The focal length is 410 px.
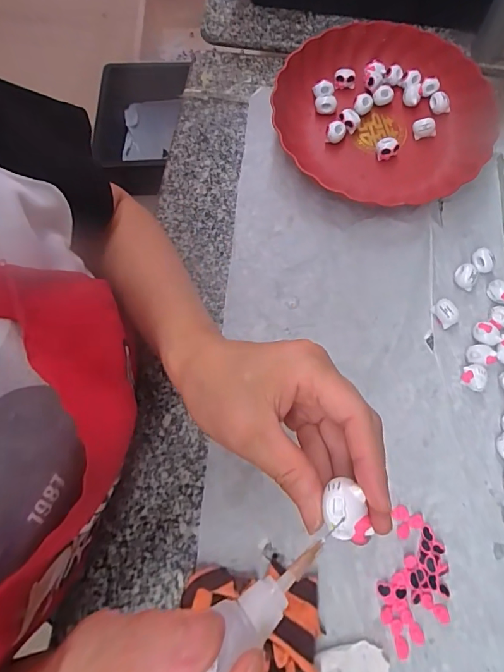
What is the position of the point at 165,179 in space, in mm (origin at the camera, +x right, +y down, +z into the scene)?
(-96, -181, 453)

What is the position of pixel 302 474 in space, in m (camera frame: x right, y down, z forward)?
(0.027, 0.062, 0.217)

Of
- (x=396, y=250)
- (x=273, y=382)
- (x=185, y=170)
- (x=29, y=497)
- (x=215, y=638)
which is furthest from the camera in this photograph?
(x=185, y=170)

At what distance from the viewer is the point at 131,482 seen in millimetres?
408

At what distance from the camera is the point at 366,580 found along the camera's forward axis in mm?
376

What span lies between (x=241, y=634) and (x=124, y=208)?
299 mm

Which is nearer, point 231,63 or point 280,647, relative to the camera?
point 280,647

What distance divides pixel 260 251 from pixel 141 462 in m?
0.22

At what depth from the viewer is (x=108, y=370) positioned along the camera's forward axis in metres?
0.25

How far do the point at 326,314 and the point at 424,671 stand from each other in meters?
0.28

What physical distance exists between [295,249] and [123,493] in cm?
26.6

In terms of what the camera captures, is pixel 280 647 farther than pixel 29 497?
Yes

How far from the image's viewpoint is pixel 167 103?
1.23 meters

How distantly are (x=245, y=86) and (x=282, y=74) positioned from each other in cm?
6.4

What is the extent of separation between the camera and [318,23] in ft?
1.54

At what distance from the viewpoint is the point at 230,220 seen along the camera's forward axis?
43.7cm

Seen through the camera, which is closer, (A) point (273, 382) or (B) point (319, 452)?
(A) point (273, 382)

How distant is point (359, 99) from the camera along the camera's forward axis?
1.379 ft

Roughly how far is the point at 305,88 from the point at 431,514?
1.504 feet

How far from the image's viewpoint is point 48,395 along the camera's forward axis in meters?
0.23

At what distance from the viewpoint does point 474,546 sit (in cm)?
37.1

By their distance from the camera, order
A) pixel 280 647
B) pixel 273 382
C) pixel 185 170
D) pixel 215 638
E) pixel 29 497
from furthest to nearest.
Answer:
pixel 185 170 > pixel 280 647 > pixel 29 497 > pixel 273 382 > pixel 215 638

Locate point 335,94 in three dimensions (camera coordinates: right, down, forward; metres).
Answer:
(0.105, -0.303, 0.450)
